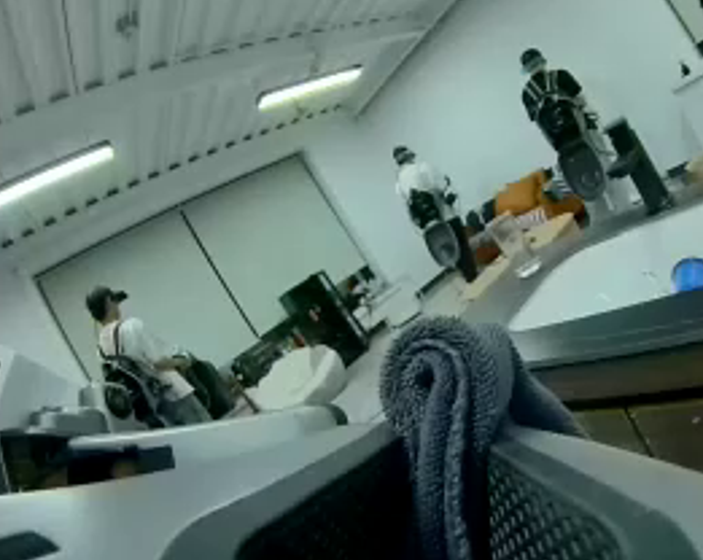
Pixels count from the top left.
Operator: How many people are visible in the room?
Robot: Three people.
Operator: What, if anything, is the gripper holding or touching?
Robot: The gripper is holding a rolled or folded blue-grey cloth.
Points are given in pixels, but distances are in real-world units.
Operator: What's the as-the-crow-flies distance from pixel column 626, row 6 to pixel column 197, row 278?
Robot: Around 17 feet.
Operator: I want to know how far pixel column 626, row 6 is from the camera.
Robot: Around 8 feet.
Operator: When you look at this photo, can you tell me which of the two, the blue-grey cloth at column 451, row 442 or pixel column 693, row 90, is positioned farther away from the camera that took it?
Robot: Pixel column 693, row 90.
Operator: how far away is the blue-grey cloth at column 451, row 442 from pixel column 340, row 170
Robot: Around 18 feet.
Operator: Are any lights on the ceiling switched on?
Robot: Yes, the ceiling lights are switched on.
